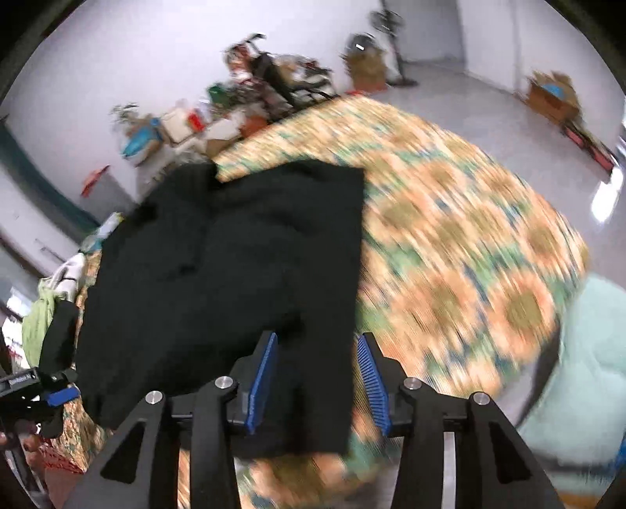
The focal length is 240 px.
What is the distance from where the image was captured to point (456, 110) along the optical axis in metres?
1.388

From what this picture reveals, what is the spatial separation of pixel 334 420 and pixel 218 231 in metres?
0.252

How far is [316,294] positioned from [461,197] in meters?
0.184

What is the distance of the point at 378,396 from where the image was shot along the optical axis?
7.3 centimetres

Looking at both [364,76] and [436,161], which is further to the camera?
[364,76]

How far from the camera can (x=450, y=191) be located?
0.725 feet

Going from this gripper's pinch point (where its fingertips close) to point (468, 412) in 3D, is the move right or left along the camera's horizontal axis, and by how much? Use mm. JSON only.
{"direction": "right", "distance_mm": 49}

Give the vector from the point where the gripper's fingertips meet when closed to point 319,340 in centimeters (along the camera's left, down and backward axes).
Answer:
(-0.4, 1.4, -5.0)

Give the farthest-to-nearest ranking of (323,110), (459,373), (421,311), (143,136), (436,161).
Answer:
(143,136) > (323,110) > (436,161) > (421,311) > (459,373)

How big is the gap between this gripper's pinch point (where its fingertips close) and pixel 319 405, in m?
0.062

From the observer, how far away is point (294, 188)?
0.905 ft

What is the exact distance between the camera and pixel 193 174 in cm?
30.7

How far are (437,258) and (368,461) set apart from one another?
6.74 inches

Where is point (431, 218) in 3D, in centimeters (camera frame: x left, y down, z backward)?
(-11.6, -5.4, -21.2)

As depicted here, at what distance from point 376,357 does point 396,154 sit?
0.919 feet

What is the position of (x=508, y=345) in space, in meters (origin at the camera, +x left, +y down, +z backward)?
(-0.149, 0.054, -0.133)

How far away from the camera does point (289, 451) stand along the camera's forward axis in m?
0.141

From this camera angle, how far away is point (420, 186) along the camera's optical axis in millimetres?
236

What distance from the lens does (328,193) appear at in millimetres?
263

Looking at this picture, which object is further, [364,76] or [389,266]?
[364,76]

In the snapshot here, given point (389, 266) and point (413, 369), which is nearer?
point (413, 369)

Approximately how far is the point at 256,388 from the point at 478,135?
1.883 meters

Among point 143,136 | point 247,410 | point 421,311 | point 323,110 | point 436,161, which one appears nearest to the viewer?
point 247,410

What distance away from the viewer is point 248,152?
1.344 feet

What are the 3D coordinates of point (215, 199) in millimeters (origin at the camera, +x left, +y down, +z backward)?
(140, -107, -316)

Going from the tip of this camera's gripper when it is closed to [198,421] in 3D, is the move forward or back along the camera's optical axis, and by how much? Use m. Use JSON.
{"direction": "back", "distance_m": 0.076}

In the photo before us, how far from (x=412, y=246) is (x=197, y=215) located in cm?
29.4
